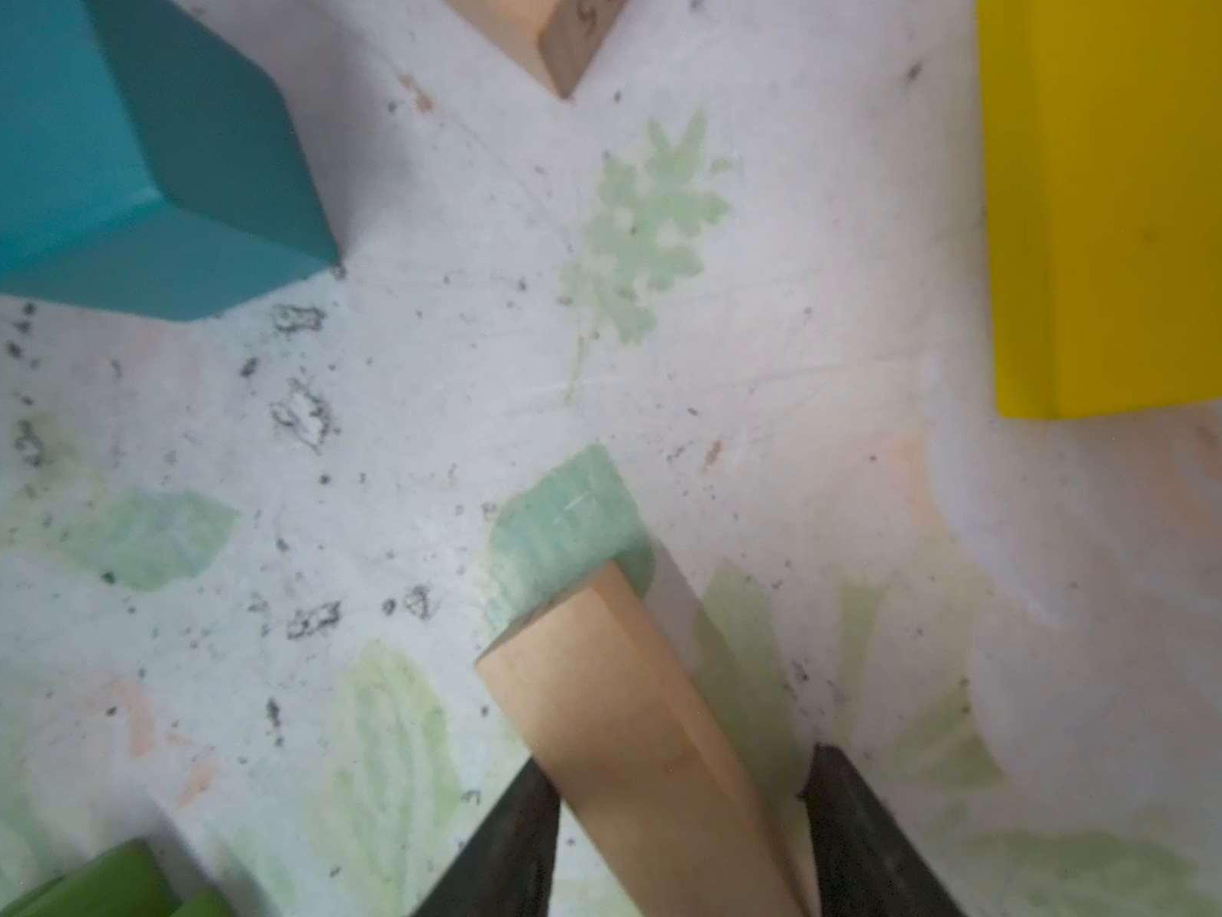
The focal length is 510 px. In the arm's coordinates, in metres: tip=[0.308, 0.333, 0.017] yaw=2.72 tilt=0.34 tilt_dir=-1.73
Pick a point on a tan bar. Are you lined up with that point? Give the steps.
Tan bar: at (640, 714)
Going straight down, the gripper lands at: (678, 779)
Offset right in the picture ≈ -0.005 m
Offset up in the picture ≈ 0.018 m
Picture right, in the arm's axes = (cos(yaw), sin(yaw)) = (cos(2.72), sin(2.72)) = (-0.912, 0.409)
Picture up, in the arm's axes = (-sin(yaw), cos(yaw)) = (-0.409, -0.912)
Move = offset right × picture right + offset up × picture up = -0.005 × (-0.912, 0.409) + 0.018 × (-0.409, -0.912) = (-0.003, -0.018) m
New position = tip + move = (0.308, 0.333) + (-0.003, -0.018) = (0.305, 0.315) m
Length of the move = √((-0.003)² + (-0.018)²) = 0.018 m
Lined up (within 0.02 m)? 0.018 < 0.02, so yes
